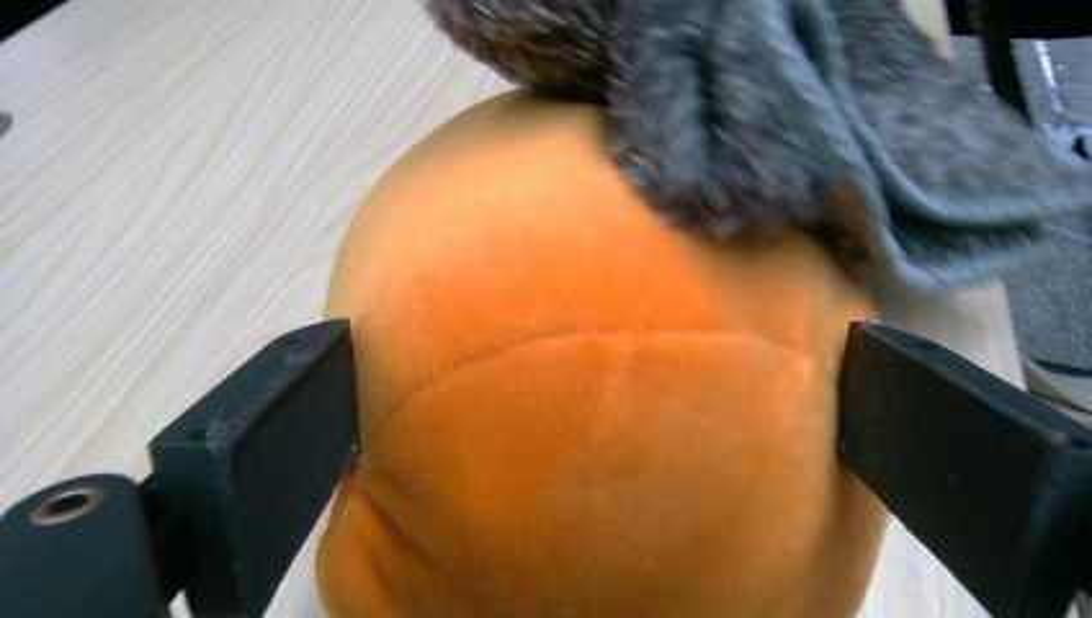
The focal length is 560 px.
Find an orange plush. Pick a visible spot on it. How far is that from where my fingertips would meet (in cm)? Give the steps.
Where the fingertips would meet: pixel (593, 346), depth ≈ 11.4 cm
Orange plush: pixel (596, 475), depth ≈ 7.9 cm
Forward = object depth - fingertip depth = 7.9 - 11.4 = -3.5 cm
Right of the fingertips ≈ -0.3 cm
Down from the fingertips ≈ 1.6 cm
Total distance = sqrt(forward^2 + right^2 + down^2) = sqrt((-3.5)^2 + (-0.3)^2 + 1.6^2) = 3.9 cm
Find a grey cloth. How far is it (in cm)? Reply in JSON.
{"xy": [797, 122], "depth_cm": 8.1}
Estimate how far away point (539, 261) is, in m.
0.081
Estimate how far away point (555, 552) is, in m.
0.080
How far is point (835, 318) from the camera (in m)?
0.092
